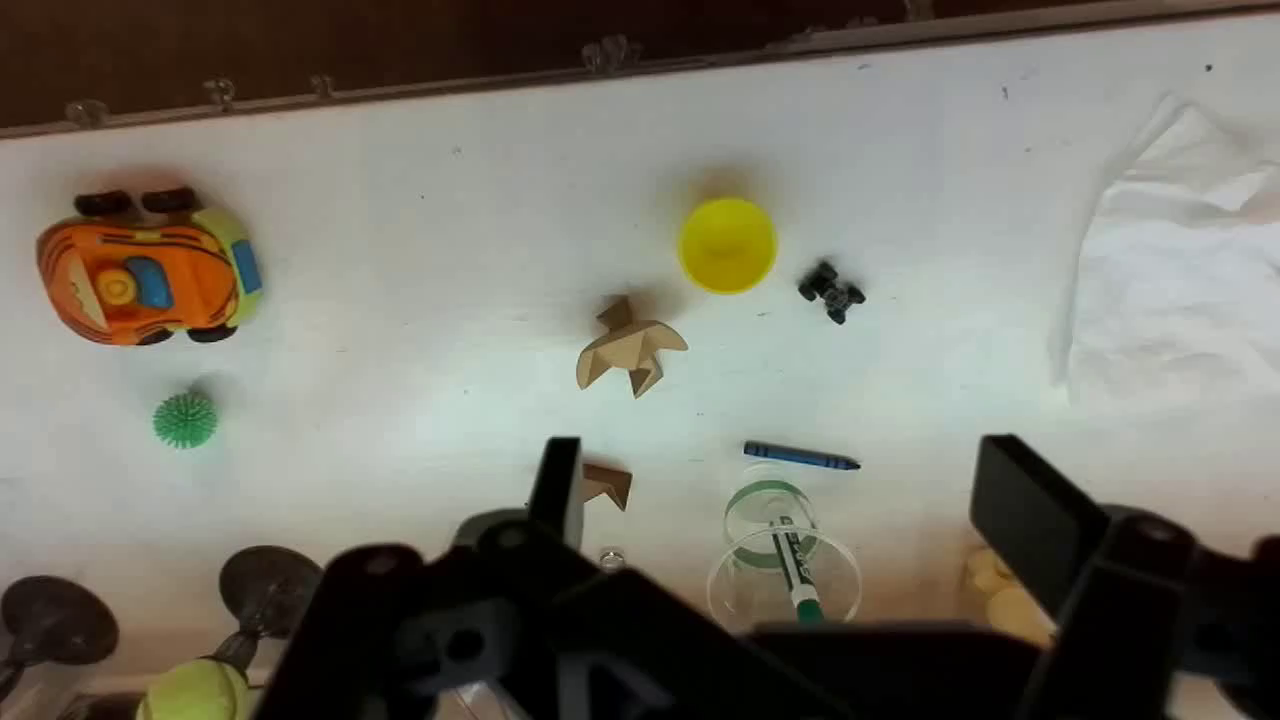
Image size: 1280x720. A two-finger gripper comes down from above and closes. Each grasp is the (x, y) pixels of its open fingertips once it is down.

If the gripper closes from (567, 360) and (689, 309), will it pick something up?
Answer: Yes

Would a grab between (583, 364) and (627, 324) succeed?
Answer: No

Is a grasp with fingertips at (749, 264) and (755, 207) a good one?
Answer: No

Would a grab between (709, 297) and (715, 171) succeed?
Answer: Yes

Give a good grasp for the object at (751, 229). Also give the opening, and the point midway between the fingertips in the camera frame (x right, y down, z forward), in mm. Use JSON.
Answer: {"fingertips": [[663, 253], [787, 220]], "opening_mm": 81, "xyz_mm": [50, -82, 465]}

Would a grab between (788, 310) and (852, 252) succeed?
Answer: Yes

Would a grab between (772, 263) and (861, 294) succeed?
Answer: No

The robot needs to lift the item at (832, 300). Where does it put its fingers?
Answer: [[812, 326], [844, 252]]

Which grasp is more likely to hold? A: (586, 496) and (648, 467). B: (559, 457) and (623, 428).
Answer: A

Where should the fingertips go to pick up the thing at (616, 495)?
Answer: [[594, 443], [635, 515]]

